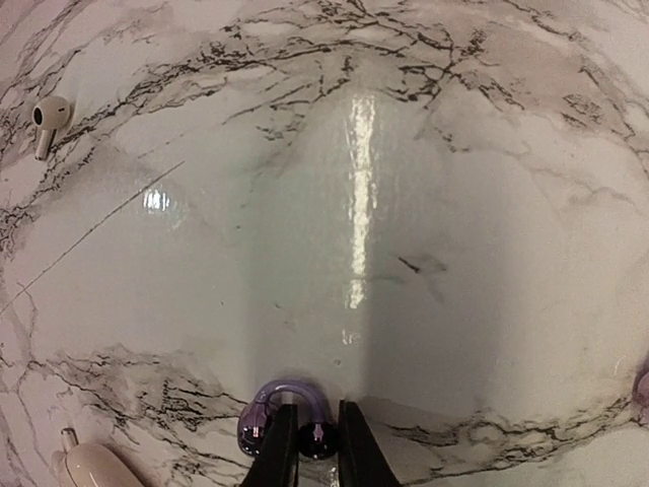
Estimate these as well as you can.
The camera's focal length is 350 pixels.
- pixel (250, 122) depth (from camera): 10.4 cm
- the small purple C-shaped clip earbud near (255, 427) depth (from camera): 8.9 cm
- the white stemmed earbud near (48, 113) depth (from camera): 11.2 cm
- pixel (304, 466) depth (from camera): 9.7 cm
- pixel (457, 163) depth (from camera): 9.0 cm
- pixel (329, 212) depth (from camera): 9.8 cm
